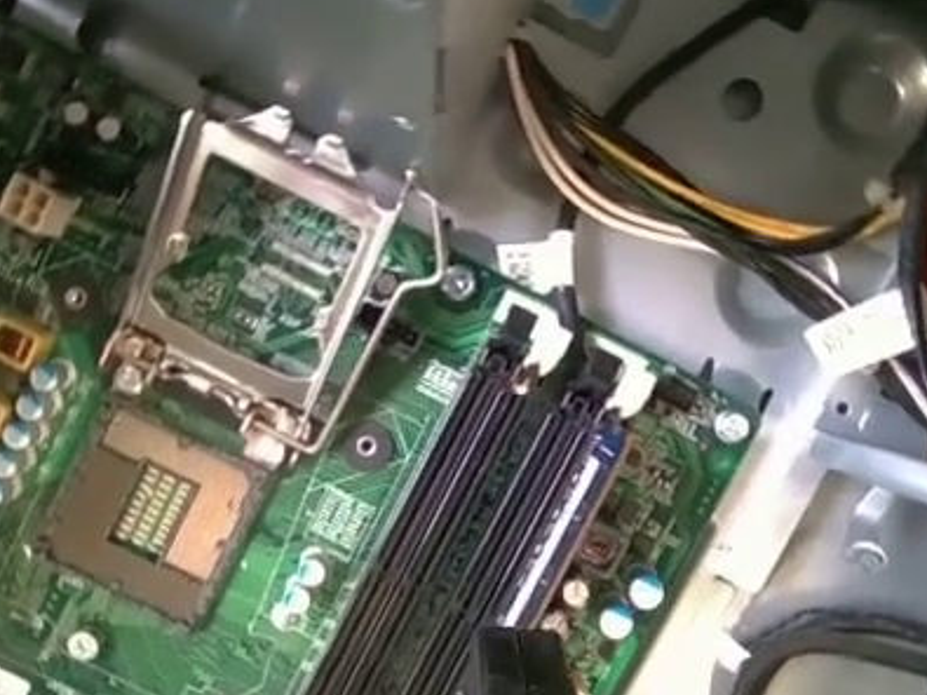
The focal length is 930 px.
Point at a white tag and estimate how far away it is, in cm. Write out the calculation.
Pixel: (864, 334)
Edge pixels: (849, 307), (875, 365)
Size in the image = sqrt((875 - 849)**2 + (365 - 307)**2) = 64 px
Actual size ~ 1.4 cm
Depth = focal length * actual size / size in the image = 930 * 1.4 / 64 = 20.3 cm
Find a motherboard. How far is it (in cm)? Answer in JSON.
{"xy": [130, 454], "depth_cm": 21.5}
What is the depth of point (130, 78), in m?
0.211
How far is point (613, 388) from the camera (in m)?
0.200
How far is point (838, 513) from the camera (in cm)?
23.5
